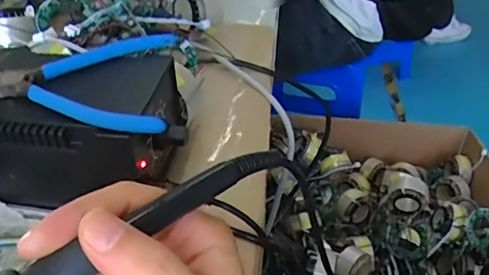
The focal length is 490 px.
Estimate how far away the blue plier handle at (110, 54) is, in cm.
37.7
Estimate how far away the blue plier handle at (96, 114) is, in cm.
31.3
